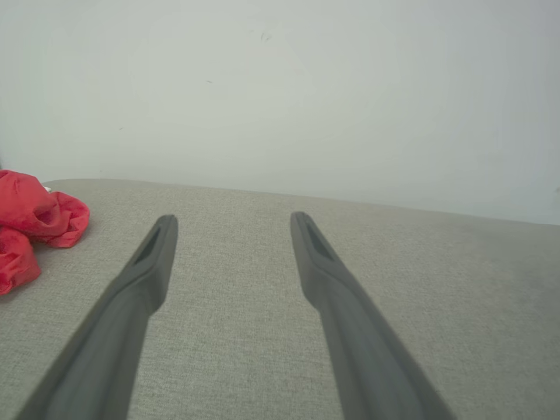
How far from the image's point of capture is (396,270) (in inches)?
13.44

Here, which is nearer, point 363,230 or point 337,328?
point 337,328

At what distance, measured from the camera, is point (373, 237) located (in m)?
0.401

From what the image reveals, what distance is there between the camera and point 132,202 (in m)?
0.404

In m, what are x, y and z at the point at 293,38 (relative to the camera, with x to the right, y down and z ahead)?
(0.027, -0.337, 0.550)

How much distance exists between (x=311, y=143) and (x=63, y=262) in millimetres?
521

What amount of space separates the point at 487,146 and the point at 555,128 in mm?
147

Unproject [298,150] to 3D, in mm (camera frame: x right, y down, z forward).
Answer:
(41, -136, 658)

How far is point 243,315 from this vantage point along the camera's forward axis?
255 millimetres

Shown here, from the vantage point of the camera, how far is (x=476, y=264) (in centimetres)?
37.6

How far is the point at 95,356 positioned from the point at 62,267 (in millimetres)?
288

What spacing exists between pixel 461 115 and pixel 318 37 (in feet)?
1.143

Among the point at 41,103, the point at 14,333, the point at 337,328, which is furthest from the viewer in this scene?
the point at 41,103

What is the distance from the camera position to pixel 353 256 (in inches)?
13.91

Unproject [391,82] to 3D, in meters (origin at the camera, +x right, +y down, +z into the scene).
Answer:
(0.227, -0.261, 0.597)

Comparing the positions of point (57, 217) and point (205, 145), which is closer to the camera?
point (57, 217)

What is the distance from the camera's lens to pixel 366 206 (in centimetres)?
49.7

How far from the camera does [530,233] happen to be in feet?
1.614

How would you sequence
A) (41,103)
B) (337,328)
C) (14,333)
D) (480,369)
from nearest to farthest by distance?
(337,328), (14,333), (480,369), (41,103)

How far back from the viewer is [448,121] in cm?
63.9

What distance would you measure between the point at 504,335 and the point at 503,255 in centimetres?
16.2

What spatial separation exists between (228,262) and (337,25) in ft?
1.641

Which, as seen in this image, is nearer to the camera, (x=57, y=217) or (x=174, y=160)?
(x=57, y=217)
